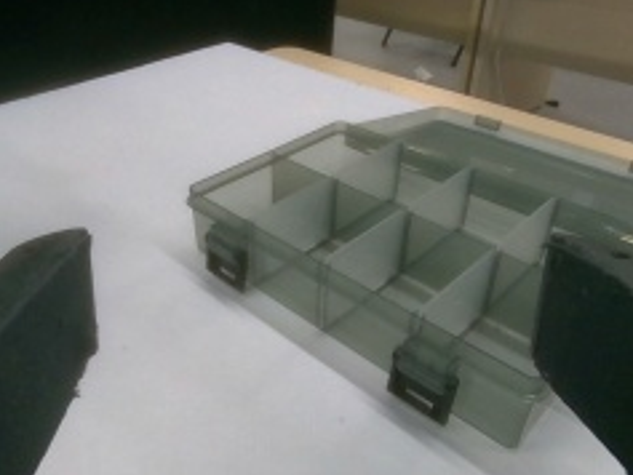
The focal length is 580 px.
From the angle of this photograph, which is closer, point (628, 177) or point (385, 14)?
point (628, 177)

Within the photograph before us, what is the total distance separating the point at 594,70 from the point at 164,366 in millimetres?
1601

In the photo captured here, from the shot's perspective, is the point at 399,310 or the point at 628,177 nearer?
the point at 399,310

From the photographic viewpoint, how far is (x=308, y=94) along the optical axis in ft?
1.770

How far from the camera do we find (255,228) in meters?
0.274

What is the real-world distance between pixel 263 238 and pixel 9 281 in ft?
0.662

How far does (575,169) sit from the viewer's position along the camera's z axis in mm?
418

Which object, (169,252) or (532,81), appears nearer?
(169,252)

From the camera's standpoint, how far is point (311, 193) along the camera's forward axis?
30.8cm

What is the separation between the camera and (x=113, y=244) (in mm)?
332

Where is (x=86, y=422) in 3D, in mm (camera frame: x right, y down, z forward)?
(-93, 75, 229)

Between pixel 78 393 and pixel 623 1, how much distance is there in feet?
5.226

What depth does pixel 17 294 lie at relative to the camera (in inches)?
2.67

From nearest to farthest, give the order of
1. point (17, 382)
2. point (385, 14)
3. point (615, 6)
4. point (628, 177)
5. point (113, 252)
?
point (17, 382), point (113, 252), point (628, 177), point (615, 6), point (385, 14)

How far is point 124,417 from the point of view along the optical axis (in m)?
0.232

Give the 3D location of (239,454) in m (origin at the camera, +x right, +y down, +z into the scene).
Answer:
(-0.030, 0.083, 0.221)

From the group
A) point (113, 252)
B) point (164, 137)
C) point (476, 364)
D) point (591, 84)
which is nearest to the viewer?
point (476, 364)

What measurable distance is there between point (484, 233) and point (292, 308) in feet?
0.433

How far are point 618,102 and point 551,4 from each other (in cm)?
93.0

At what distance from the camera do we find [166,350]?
264 millimetres

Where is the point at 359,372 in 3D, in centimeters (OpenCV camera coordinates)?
(1.8, 5.9, 25.9)

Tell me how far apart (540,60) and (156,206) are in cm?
153.9

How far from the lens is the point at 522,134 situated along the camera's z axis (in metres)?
0.453
